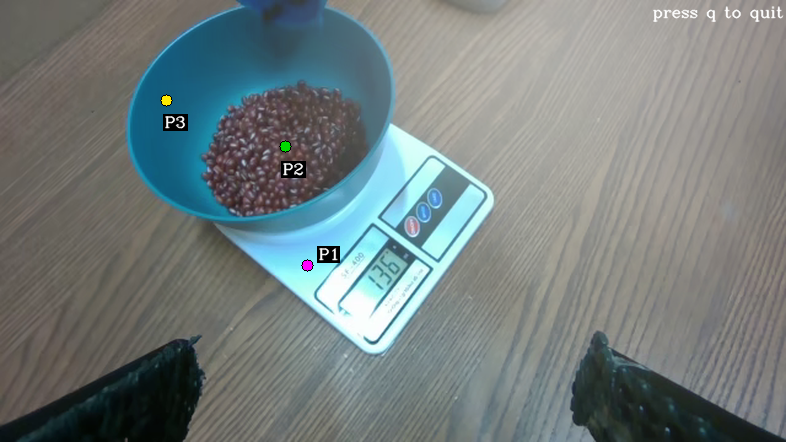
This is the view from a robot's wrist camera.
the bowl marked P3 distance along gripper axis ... 0.207 meters.
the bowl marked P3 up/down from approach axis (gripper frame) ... Up 0.029 meters.
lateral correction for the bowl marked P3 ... Left 0.155 meters.
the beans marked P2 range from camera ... 0.278 meters.
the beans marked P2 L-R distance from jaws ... Left 0.076 meters.
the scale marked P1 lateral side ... Left.
